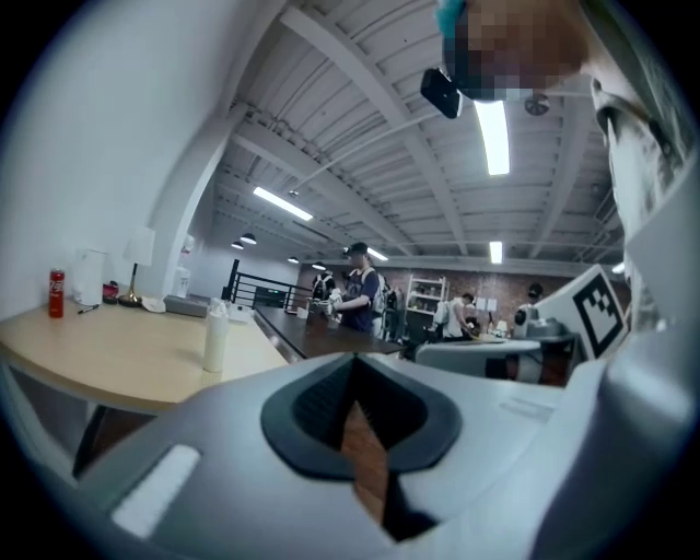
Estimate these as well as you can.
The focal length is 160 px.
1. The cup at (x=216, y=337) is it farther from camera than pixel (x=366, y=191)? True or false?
false
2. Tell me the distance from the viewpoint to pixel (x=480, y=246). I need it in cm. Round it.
345 centimetres, roughly.
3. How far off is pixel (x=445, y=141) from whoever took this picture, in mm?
Roughly 1446 millimetres from the viewpoint.
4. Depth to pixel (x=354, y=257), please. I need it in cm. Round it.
Around 150 centimetres.
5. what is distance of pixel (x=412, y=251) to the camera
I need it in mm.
4632 millimetres, roughly.
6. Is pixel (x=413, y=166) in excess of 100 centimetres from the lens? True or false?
true
